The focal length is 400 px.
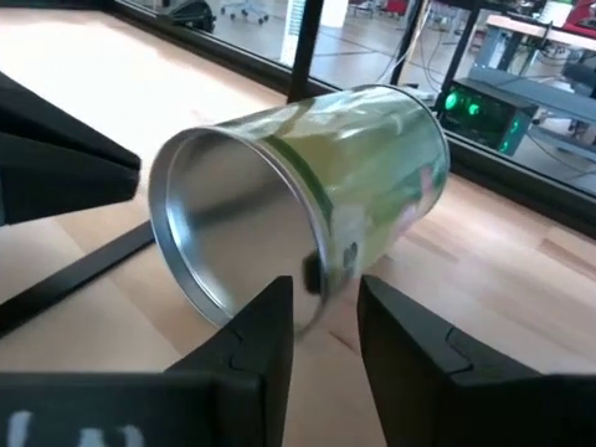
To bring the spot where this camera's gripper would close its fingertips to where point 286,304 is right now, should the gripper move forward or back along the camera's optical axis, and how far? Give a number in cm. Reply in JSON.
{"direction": "back", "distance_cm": 2.4}

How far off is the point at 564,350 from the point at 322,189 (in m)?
0.128

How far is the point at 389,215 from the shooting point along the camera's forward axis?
0.411ft

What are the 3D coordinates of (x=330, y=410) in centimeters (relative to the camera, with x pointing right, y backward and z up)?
(1.0, -12.1, -5.6)

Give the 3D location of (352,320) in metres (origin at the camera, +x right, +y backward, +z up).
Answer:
(0.020, -0.153, -0.037)

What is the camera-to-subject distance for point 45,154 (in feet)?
0.375

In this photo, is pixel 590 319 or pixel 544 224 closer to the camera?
pixel 590 319

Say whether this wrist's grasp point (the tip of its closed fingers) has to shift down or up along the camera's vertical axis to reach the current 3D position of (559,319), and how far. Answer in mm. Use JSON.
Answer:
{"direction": "down", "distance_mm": 22}

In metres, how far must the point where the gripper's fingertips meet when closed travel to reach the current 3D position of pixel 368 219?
0.024

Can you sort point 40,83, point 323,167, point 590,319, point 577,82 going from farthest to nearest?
point 577,82 > point 40,83 > point 590,319 > point 323,167

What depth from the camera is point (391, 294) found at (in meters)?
0.091

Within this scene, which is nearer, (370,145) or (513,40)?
(370,145)

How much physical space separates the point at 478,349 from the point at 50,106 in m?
0.134

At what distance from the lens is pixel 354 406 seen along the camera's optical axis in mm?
123

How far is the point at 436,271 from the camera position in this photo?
0.617 feet

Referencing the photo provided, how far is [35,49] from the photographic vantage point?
1.242 feet

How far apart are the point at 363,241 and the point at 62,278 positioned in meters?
0.111

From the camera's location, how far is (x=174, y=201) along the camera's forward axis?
135mm

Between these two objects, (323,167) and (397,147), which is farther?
(397,147)

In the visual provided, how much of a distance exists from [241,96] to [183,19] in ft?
0.630

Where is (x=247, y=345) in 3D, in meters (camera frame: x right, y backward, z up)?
(-0.008, -0.065, -0.020)

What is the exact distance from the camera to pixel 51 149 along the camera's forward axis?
11.7cm

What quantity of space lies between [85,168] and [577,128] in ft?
10.855

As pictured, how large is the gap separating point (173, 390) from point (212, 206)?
109 millimetres

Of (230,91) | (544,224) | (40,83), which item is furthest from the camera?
(230,91)

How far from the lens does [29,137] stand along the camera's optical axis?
0.117 meters

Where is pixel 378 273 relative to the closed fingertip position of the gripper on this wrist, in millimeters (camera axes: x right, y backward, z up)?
(27, -70, -3)
